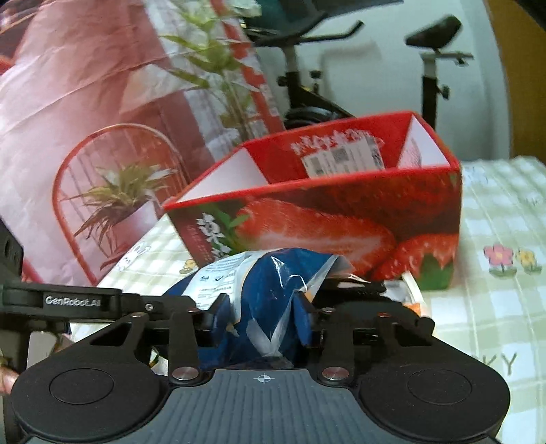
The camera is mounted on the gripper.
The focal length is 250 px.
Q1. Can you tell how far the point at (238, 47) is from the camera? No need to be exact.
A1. Maybe 79 centimeters.

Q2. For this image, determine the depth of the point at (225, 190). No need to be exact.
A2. 38 centimeters or so.

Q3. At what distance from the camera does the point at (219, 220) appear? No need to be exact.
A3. Estimated at 26 centimeters.

